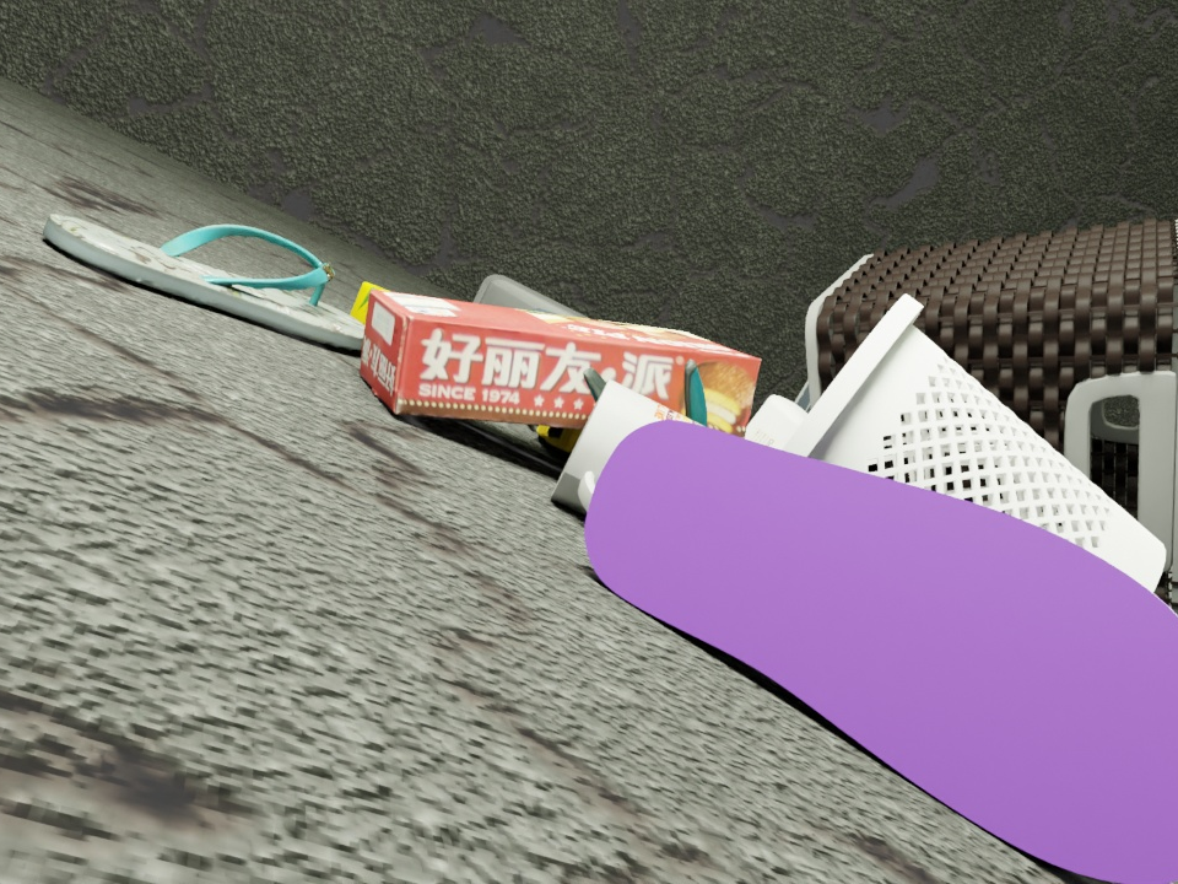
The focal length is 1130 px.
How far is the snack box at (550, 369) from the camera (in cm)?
72.7
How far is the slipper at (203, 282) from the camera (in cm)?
74.6
